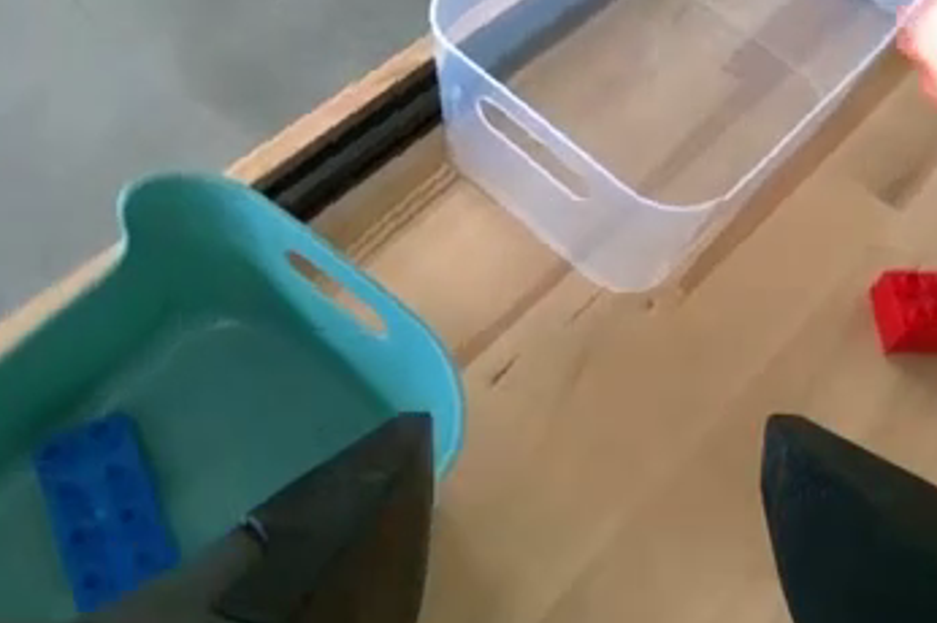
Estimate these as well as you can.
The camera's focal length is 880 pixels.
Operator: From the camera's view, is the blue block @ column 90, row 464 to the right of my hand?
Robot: no
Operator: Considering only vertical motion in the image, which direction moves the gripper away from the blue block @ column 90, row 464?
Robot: up
